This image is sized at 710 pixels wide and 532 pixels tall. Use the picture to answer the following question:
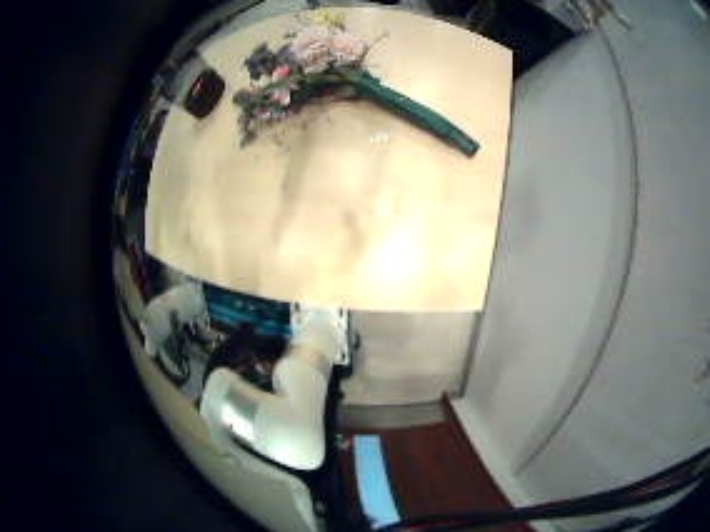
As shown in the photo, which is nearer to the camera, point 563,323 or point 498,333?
point 563,323

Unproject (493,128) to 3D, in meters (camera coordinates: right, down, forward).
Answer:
(0.272, -0.311, 0.264)

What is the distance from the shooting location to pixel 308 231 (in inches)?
15.07

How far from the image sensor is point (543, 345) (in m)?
0.493

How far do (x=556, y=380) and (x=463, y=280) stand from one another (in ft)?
2.250

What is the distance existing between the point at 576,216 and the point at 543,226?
0.185 m

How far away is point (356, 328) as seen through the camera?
1.223 m

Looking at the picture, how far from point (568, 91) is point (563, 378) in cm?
134.0

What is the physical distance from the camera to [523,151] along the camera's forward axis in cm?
61.6

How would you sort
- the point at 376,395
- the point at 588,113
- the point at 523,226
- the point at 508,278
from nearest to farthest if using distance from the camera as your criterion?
the point at 588,113 → the point at 523,226 → the point at 508,278 → the point at 376,395

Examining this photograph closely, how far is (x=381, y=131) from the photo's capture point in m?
0.316

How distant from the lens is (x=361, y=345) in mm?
1249

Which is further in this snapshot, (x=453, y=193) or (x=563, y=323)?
(x=563, y=323)

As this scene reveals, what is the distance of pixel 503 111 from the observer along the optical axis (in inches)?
9.64

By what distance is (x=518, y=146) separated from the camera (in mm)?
652

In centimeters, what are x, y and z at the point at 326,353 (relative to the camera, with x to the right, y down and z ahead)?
(-6.4, 16.1, 36.3)

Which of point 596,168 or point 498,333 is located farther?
point 498,333

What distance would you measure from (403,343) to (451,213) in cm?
108.9

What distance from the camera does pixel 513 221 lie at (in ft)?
2.429

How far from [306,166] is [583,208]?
0.882 meters

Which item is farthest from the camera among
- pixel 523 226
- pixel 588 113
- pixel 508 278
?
pixel 508 278

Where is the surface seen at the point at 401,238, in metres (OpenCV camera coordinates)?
(0.087, -0.053, 0.359)

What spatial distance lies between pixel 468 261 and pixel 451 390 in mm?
1516
